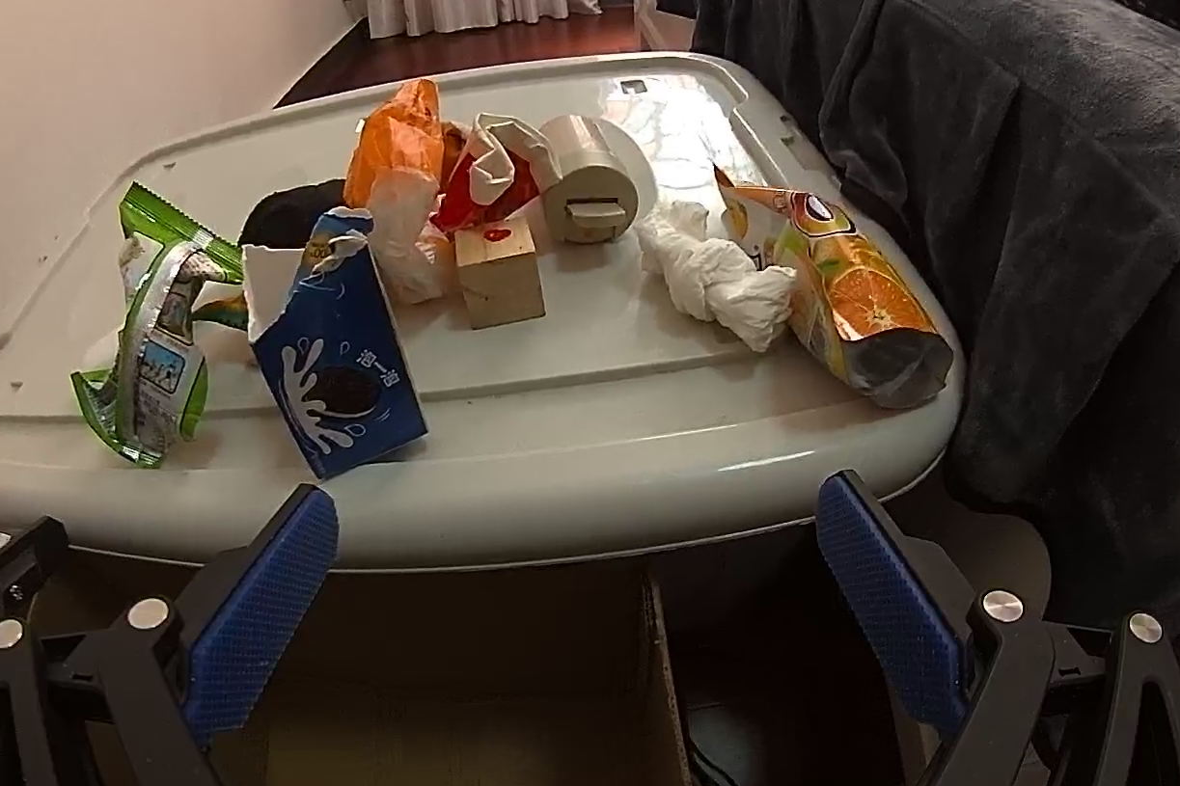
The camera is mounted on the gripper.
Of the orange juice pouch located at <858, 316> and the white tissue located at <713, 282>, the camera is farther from the white tissue.
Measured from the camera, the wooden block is 25.2 centimetres away.
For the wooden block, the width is 3.5 centimetres.
